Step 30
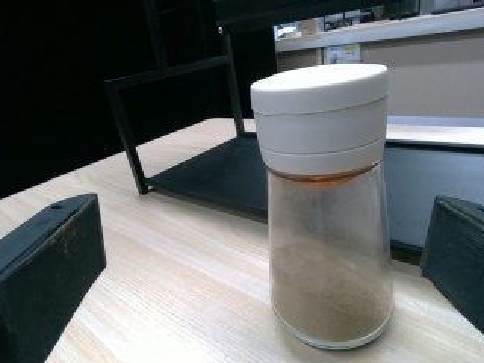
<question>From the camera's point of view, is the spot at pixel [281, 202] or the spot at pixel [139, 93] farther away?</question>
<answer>the spot at pixel [139, 93]</answer>
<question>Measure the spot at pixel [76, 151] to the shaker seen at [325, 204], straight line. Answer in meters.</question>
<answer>about 1.384 meters</answer>
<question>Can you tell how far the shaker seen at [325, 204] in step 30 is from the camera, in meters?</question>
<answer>about 0.144 meters</answer>
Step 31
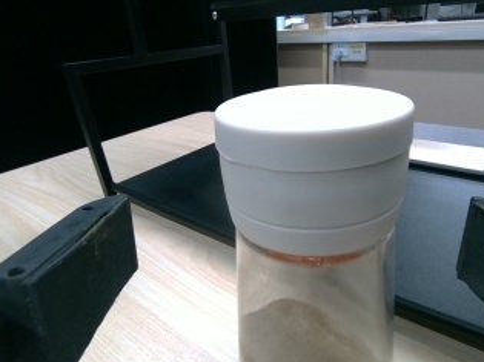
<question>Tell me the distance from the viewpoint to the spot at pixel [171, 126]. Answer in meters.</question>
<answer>about 0.613 meters</answer>
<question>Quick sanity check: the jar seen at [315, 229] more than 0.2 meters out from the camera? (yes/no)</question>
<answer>no</answer>
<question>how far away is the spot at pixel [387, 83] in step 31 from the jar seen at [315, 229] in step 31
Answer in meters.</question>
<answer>about 1.619 meters</answer>
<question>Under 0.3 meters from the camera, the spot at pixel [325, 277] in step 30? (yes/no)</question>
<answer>yes</answer>
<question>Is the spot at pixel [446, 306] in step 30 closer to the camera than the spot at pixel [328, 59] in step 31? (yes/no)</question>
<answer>yes</answer>
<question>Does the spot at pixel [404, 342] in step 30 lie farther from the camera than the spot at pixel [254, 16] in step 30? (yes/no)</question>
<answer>no</answer>
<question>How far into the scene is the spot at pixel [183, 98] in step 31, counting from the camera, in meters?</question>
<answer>about 1.670 meters</answer>
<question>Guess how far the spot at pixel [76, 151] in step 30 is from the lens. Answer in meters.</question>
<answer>about 1.321 meters</answer>
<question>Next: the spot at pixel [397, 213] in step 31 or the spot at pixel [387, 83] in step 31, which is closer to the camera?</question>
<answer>the spot at pixel [397, 213] in step 31</answer>
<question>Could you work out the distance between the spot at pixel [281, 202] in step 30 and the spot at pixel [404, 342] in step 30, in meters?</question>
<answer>about 0.095 meters</answer>
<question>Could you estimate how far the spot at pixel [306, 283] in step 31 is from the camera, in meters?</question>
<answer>about 0.100 meters</answer>
